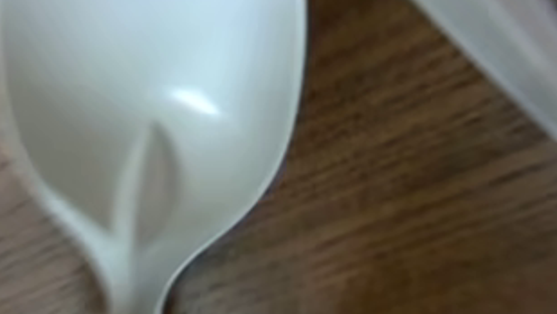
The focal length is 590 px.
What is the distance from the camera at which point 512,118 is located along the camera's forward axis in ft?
0.27

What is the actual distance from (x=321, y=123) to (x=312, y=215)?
0.01 m

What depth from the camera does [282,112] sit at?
0.253 feet

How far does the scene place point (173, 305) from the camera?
0.317ft

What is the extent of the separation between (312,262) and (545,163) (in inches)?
1.39

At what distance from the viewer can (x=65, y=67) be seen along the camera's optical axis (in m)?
0.07

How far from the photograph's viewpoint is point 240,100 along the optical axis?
75 millimetres

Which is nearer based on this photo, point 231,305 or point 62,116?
point 62,116

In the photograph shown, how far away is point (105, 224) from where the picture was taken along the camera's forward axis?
7.9cm

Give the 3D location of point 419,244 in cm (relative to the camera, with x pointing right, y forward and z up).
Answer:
(2.1, 9.1, -1.3)

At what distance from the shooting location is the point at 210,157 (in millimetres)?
78

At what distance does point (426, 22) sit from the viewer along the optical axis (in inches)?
3.03

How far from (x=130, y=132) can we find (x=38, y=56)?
0.051 ft

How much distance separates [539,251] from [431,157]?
23mm

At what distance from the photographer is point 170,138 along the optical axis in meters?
0.08

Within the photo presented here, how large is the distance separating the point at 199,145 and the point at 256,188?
1.1cm

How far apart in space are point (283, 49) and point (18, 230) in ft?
0.17

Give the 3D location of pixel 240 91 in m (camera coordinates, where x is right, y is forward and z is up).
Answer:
(-0.005, 0.075, 0.008)

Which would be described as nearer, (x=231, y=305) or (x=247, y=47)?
(x=247, y=47)

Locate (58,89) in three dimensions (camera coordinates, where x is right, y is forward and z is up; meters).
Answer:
(-0.029, 0.075, 0.009)
